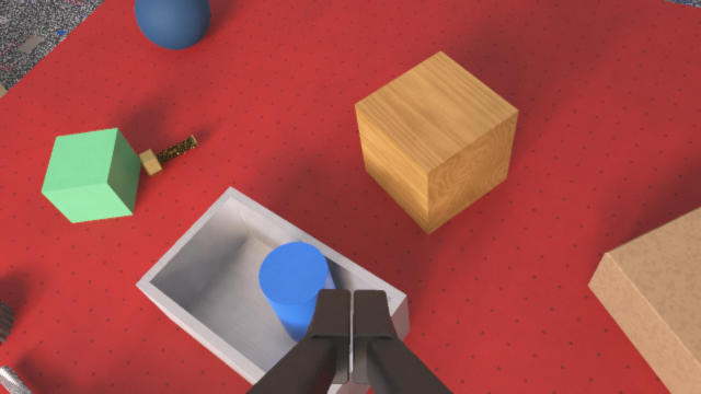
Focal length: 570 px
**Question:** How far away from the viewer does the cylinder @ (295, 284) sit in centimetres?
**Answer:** ~26.7 centimeters

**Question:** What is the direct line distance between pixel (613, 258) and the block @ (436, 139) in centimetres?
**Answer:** ~10.4 centimeters

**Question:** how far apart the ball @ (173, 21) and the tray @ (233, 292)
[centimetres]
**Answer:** ~21.4 centimeters

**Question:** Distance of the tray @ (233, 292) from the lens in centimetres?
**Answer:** ~33.0 centimeters

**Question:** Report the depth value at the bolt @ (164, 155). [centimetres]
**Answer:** ~38.5 centimeters

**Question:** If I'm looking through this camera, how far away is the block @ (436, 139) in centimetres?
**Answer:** ~29.8 centimeters

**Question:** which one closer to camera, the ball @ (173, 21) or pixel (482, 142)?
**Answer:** pixel (482, 142)

